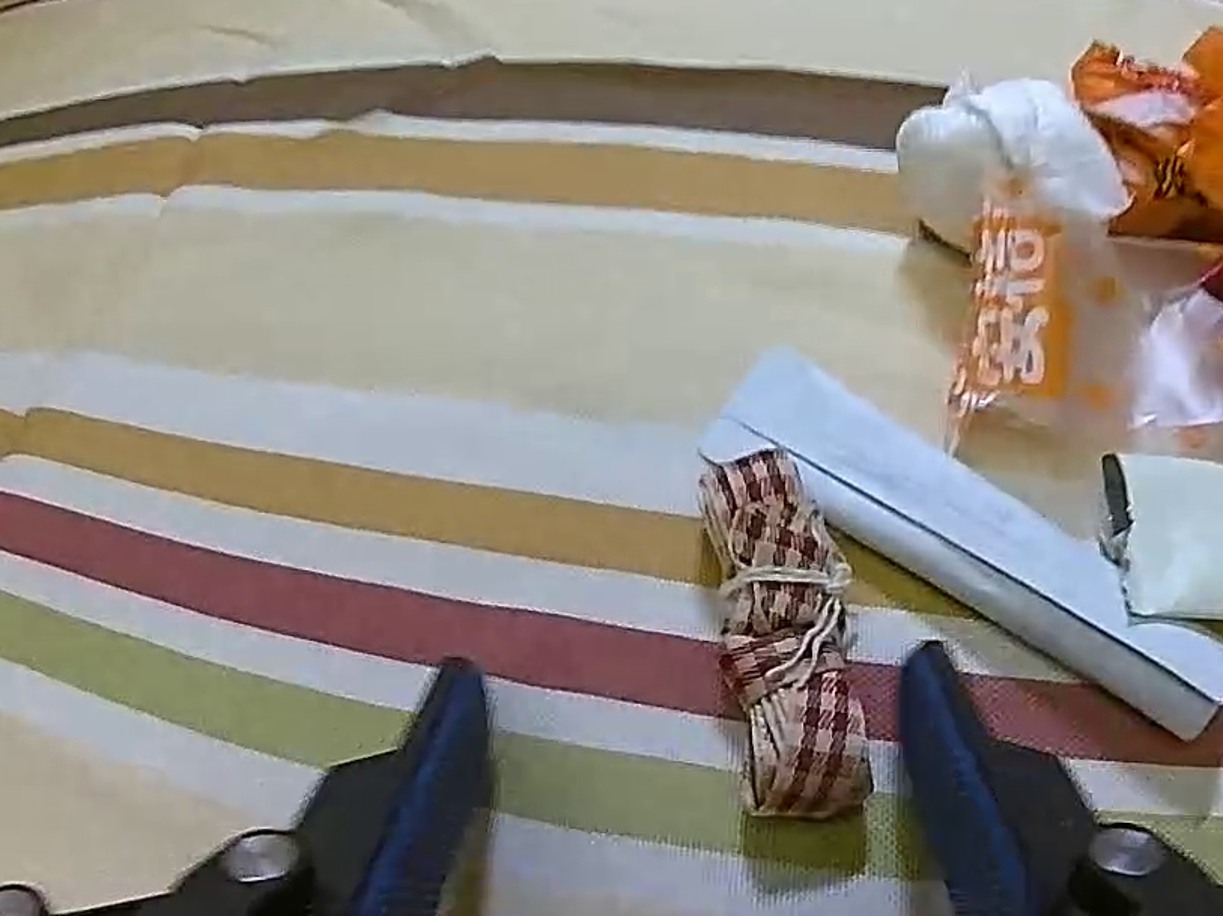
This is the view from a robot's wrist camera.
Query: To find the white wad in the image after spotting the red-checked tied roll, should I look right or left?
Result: right
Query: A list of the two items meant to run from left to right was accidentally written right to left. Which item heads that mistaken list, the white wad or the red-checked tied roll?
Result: the white wad
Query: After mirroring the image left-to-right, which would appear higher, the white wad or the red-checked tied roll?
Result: the white wad
